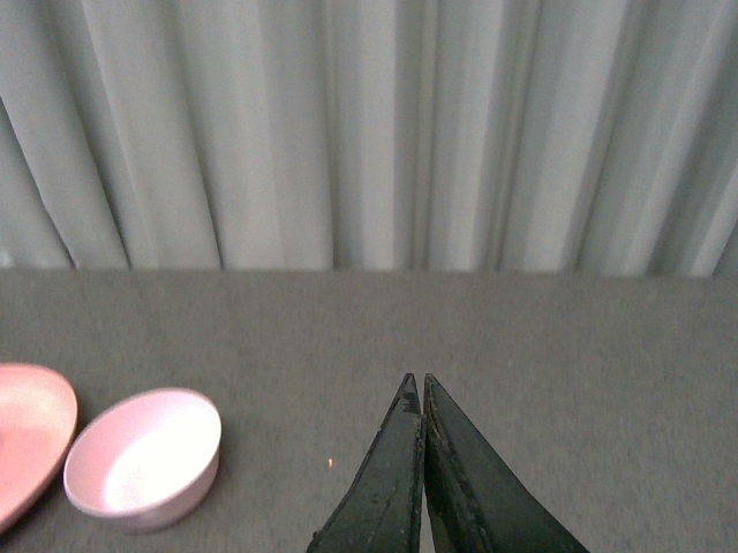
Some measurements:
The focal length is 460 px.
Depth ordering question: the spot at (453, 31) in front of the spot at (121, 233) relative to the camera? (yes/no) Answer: Yes
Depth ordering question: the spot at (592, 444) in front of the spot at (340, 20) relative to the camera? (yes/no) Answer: Yes
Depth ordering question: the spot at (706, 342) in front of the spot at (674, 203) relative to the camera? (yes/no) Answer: Yes
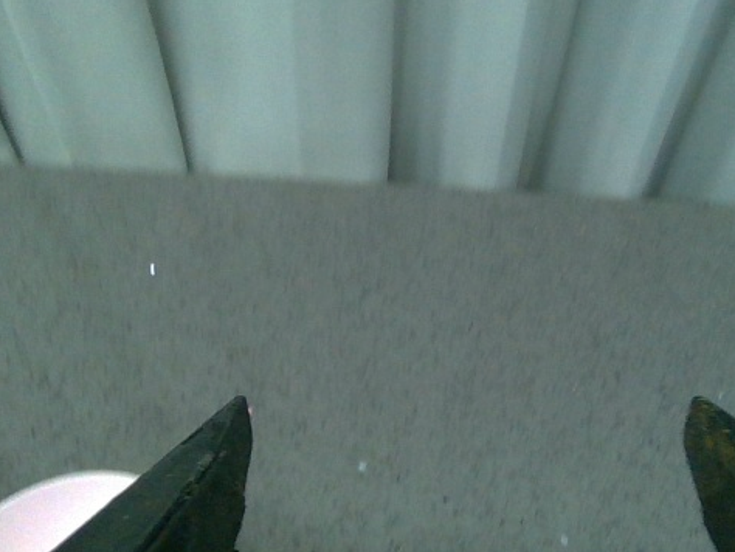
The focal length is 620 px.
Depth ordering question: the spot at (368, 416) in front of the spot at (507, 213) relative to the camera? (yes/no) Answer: Yes
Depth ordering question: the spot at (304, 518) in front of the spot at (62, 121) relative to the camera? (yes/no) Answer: Yes
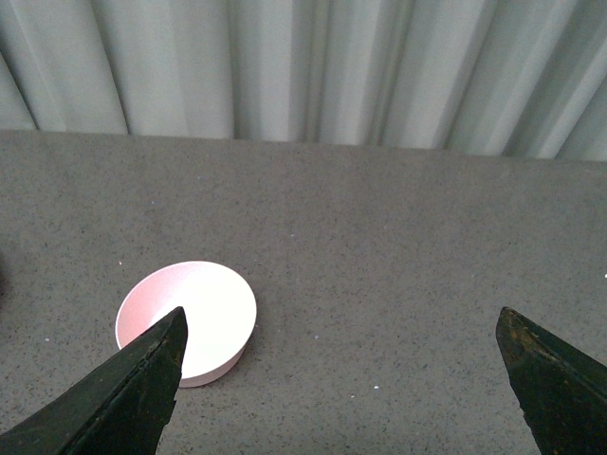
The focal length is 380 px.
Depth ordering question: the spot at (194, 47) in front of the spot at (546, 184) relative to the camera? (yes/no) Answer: Yes
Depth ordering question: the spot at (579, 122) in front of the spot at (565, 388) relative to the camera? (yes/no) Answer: No
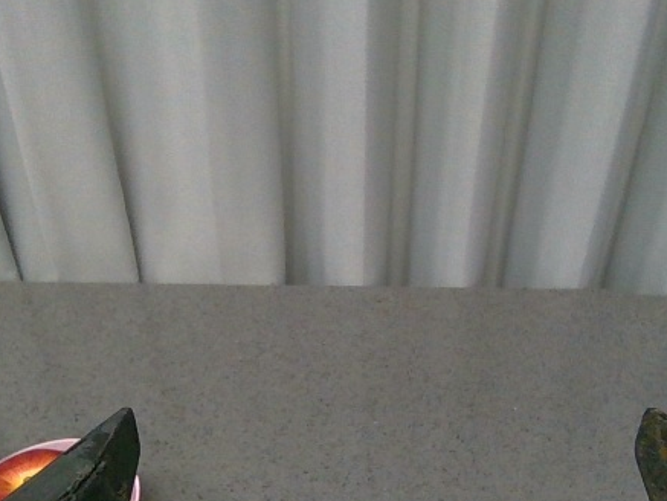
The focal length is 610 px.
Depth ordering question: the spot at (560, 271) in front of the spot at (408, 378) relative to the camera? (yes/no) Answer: No
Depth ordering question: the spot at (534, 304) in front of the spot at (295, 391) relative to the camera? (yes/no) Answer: No
